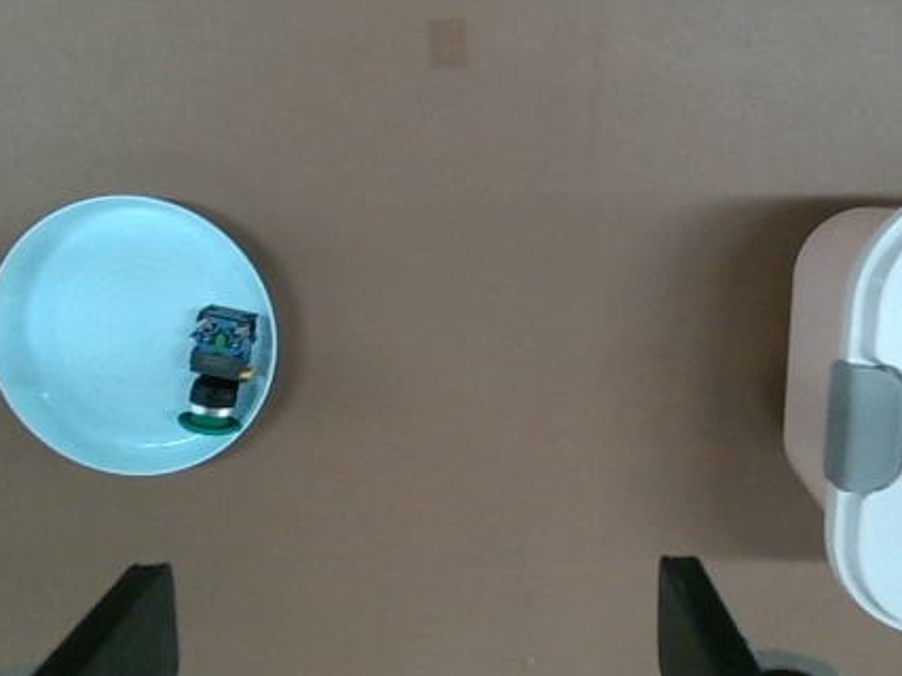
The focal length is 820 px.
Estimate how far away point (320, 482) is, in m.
0.562
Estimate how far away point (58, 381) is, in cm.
54.4
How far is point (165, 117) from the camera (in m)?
0.520
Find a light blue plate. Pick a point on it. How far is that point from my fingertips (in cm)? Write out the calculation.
Where the fingertips would meet: pixel (422, 574), depth ≈ 16.4 cm
Light blue plate: pixel (98, 292), depth ≈ 53.5 cm
Ahead = object depth - fingertip depth = 53.5 - 16.4 = 37.1 cm
Right of the fingertips ≈ -23.6 cm
Down from the fingertips ≈ -4.4 cm
Distance = √(ahead² + right² + down²) = √(37.1² + (-23.6)² + (-4.4)²) = 44.2 cm
